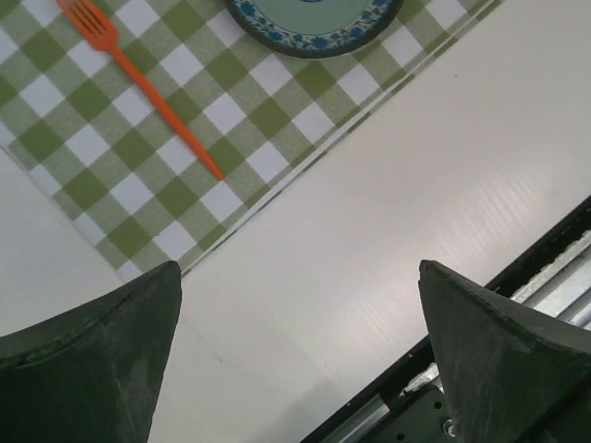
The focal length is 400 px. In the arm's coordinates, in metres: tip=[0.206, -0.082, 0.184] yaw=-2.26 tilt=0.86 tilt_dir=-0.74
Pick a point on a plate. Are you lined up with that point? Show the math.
Plate: pixel (303, 13)
Where the gripper would land if it went straight down: (290, 240)
Offset right in the picture ≈ 0.012 m
Offset up in the picture ≈ 0.179 m
Picture right, in the arm's axes = (cos(yaw), sin(yaw)) = (cos(-2.26), sin(-2.26)) = (-0.636, -0.772)
Picture up, in the arm's axes = (-sin(yaw), cos(yaw)) = (0.772, -0.636)
Move = offset right × picture right + offset up × picture up = 0.012 × (-0.636, -0.772) + 0.179 × (0.772, -0.636) = (0.131, -0.123) m
Target = tip + move = (0.206, -0.082) + (0.131, -0.123) = (0.337, -0.205) m
Distance to move = √(0.131² + (-0.123)²) = 0.180 m
Lined up (within 0.02 m)? 0.180 ≥ 0.02, so no
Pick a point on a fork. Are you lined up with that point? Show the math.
Fork: pixel (91, 23)
Where the gripper would land if it went straight down: (290, 240)
Offset right in the picture ≈ -0.151 m
Offset up in the picture ≈ 0.169 m
Picture right, in the arm's axes = (cos(yaw), sin(yaw)) = (cos(-2.26), sin(-2.26)) = (-0.636, -0.772)
Picture up, in the arm's axes = (-sin(yaw), cos(yaw)) = (0.772, -0.636)
Move = offset right × picture right + offset up × picture up = -0.151 × (-0.636, -0.772) + 0.169 × (0.772, -0.636) = (0.227, 0.009) m
Target = tip + move = (0.206, -0.082) + (0.227, 0.009) = (0.433, -0.073) m
Distance to move = √(0.227² + 0.009²) = 0.227 m
Lined up (within 0.02 m)? 0.227 ≥ 0.02, so no
